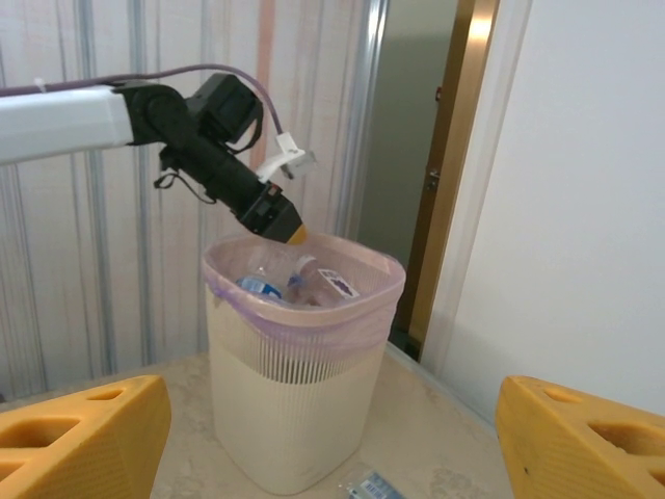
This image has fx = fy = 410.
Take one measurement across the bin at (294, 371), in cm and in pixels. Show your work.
True span ≈ 23.9 cm
Edges: (211, 367), (380, 361)
Span in the image = √((380 - 211)² + (367 - 361)²) = 169 px
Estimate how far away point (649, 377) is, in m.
0.595
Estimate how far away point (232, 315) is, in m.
0.506
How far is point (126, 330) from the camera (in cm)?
81.3
